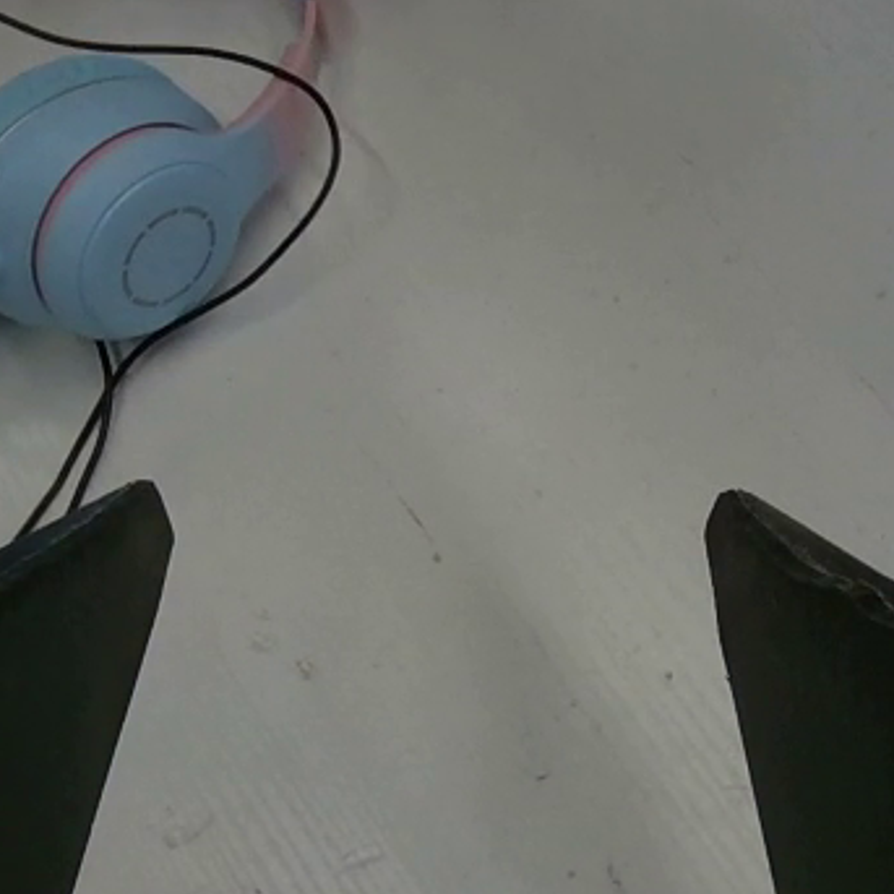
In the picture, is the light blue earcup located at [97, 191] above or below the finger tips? In the picture, the light blue earcup located at [97, 191] is above the finger tips.
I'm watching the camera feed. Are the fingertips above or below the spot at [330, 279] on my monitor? In the image, the fingertips are below the spot at [330, 279].
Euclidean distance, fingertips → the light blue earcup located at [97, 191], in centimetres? Distance is 17.6 cm.
